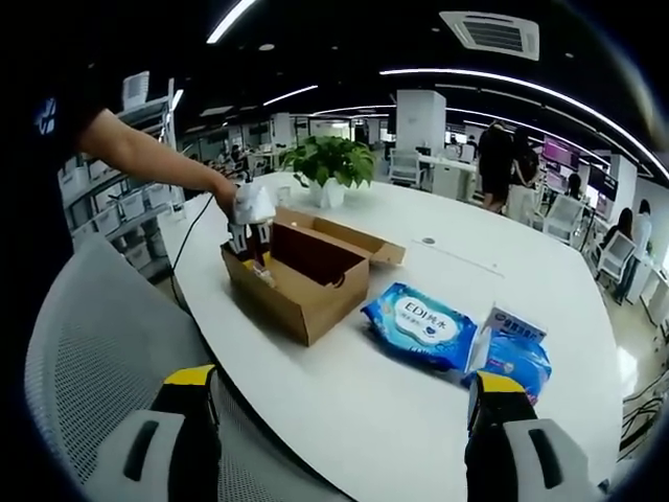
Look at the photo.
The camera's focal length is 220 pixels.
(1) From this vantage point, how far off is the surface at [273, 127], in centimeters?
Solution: Approximately 538.0cm.
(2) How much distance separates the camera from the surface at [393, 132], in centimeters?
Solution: Approximately 512.2cm.
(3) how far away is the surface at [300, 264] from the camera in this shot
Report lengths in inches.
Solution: Approximately 20.0in.
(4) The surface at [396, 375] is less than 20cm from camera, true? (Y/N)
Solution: N.
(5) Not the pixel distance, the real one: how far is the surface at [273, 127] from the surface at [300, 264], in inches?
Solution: Approximately 266.7in.
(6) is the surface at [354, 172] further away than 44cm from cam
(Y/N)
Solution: Y.
